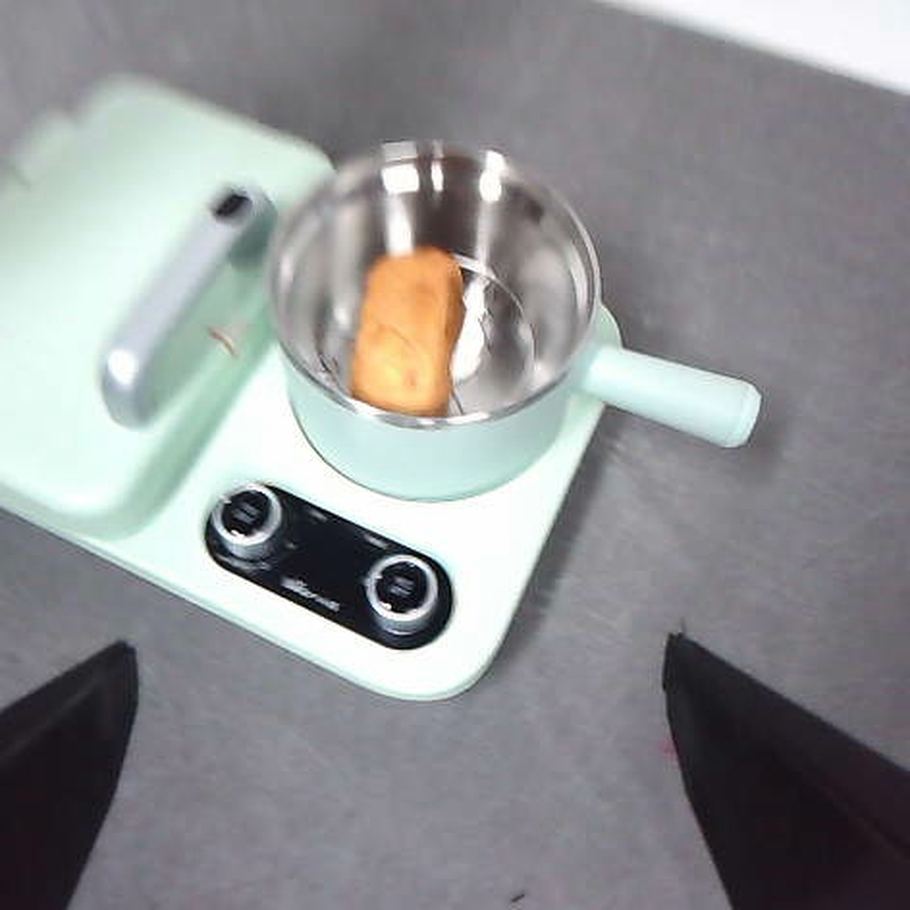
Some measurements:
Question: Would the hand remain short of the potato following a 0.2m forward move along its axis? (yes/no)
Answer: Yes.

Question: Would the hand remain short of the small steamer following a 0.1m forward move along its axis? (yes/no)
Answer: Yes.

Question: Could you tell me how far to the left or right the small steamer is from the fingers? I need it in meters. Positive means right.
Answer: +0.015

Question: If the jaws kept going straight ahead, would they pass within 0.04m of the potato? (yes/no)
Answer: Yes.

